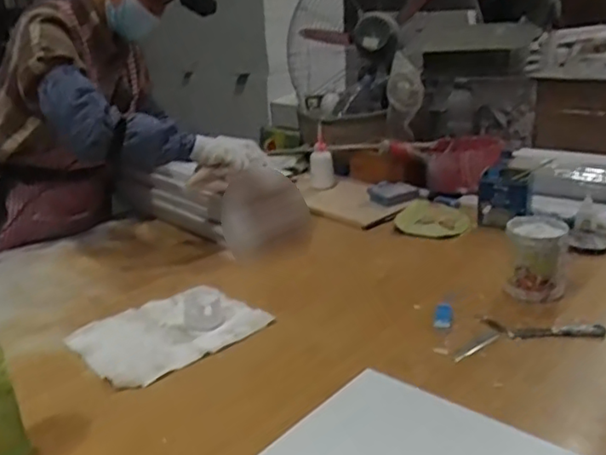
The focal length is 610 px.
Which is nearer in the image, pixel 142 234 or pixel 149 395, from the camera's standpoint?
pixel 149 395

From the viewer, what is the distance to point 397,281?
1.118 metres

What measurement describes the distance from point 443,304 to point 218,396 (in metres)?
0.398

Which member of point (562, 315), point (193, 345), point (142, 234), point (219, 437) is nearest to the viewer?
point (219, 437)

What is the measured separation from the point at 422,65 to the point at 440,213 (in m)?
0.494

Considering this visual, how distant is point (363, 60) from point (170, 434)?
1.499 meters

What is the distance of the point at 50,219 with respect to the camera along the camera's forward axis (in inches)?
52.65

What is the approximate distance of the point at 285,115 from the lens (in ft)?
7.679

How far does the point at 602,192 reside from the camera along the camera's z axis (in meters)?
1.342

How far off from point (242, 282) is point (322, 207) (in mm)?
416

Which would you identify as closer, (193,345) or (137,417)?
(137,417)

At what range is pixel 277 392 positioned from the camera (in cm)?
85.1

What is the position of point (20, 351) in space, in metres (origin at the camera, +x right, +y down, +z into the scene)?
(-0.440, 0.193, 0.959)

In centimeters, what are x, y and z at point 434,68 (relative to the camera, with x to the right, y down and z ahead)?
(35.6, -42.9, 166.3)

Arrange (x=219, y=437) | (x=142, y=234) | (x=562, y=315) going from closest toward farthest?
(x=219, y=437)
(x=562, y=315)
(x=142, y=234)

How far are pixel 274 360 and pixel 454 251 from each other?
466mm

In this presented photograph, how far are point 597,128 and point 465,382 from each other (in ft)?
3.086

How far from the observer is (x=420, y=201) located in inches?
57.40

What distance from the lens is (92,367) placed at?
89.9cm

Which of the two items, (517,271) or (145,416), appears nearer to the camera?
(145,416)

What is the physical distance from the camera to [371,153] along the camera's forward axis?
156.9 cm

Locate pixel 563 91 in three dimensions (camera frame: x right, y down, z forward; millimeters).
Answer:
(643, -335, 1515)

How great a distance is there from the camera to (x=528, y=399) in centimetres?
80.4
